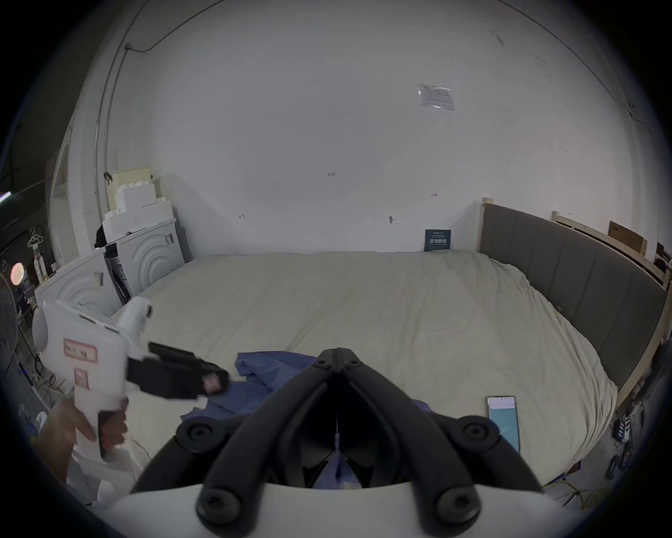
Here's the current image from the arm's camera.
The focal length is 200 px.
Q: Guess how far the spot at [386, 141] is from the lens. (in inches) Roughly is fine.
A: Approx. 38 inches.
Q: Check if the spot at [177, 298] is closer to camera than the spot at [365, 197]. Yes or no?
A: Yes.
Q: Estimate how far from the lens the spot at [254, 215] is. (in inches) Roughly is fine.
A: Approx. 48 inches.
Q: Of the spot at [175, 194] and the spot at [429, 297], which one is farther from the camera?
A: The spot at [175, 194].
